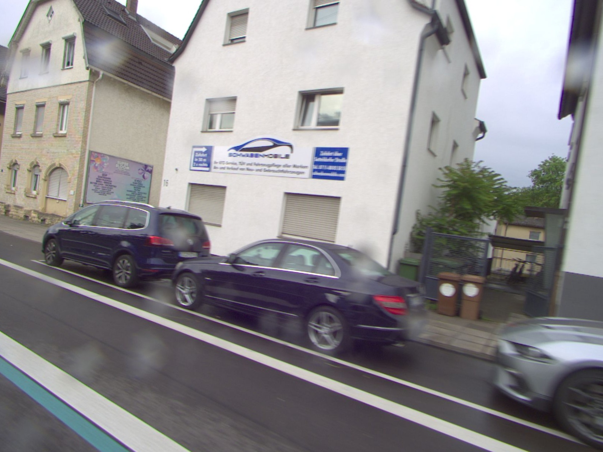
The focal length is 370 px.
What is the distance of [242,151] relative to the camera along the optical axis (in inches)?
485

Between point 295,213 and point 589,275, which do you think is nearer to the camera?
point 589,275

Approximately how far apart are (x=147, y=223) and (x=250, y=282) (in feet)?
9.73

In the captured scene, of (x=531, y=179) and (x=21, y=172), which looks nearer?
(x=21, y=172)

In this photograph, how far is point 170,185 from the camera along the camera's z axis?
1430 cm

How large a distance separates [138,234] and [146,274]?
2.63 ft

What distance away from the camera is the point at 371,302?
15.6 ft

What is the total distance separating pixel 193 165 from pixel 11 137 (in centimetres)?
1712

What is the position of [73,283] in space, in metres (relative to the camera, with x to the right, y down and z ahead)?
(-4.55, 1.11, 7.32)

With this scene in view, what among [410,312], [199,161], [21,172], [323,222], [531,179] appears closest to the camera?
[410,312]

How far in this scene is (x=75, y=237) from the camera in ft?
27.7

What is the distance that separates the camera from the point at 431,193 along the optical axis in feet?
39.9

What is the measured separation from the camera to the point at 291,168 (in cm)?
1124

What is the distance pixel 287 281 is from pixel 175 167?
10.5 m

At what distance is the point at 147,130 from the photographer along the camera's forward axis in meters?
21.2

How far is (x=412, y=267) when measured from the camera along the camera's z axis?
9836 millimetres

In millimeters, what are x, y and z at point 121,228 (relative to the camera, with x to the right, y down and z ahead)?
(-3833, 61, 7846)

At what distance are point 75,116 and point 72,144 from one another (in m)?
1.37

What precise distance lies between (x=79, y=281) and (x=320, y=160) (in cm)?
670

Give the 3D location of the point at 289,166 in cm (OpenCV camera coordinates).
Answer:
(-37, -174, 1133)

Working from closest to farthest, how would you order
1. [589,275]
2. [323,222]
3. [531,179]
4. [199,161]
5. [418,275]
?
[589,275]
[418,275]
[323,222]
[199,161]
[531,179]

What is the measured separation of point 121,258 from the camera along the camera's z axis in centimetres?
780

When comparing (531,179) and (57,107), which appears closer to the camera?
(57,107)
